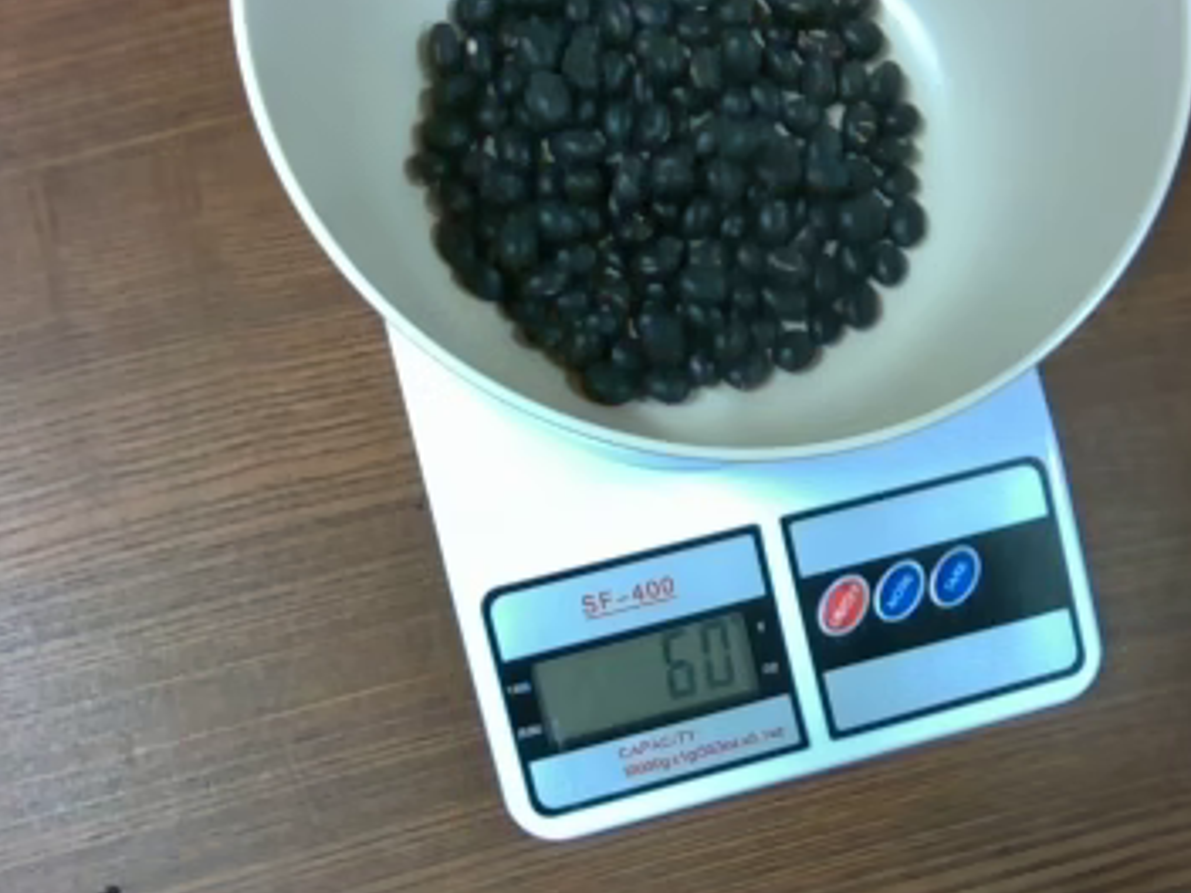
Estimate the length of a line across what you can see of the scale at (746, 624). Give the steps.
True size ≈ 15.1 cm
Opposite edges: (455, 592), (1057, 448)
Apparent size = √((1057 − 455)² + (592 − 448)²) = 619 px
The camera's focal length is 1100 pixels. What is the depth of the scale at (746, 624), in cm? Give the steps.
Depth = focal length × true size ÷ apparent size = 1100 × 15.1 ÷ 619 = 26.8 cm
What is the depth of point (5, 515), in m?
0.268
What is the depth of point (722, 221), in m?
0.235
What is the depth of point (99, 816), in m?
0.265
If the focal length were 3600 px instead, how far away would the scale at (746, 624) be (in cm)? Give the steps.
Depth = focal length × true size ÷ apparent size = 3600 × 15.1 ÷ 619 = 87.8 cm
